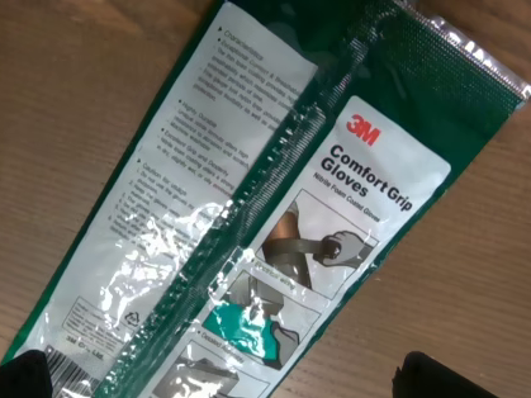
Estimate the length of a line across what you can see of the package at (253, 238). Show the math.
Actual size ≈ 13.1 cm
Edge pixels: (135, 136), (338, 311)
Size in the image = √((338 - 135)² + (311 - 136)²) = 268 px
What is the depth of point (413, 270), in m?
0.213
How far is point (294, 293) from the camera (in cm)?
20.1
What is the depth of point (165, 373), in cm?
21.6
